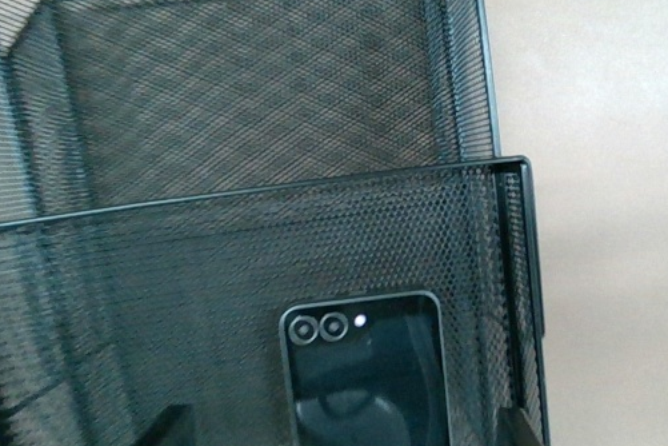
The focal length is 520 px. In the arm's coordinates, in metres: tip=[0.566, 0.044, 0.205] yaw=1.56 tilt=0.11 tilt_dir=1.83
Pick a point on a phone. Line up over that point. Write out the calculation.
Phone: at (362, 357)
Where the gripper would land: (343, 356)
Offset right in the image ≈ 0.008 m
Offset up in the image ≈ 0.000 m
Image right, in the arm's axes = (cos(yaw), sin(yaw)) = (cos(1.56), sin(1.56)) = (0.011, 1.000)
Image up, in the arm's axes = (-sin(yaw), cos(yaw)) = (-1.000, 0.011)
Move = offset right * image right + offset up * image up = 0.008 * (0.011, 1.000) + 0.000 * (-1.000, 0.011) = (0.000, 0.008) m
Target = tip + move = (0.566, 0.044) + (0.000, 0.008) = (0.566, 0.052) m
Distance to move = sqrt(0.000^2 + 0.008^2) = 0.008 m
Lined up before moving (within 0.02 m)? 0.008 < 0.02, so yes
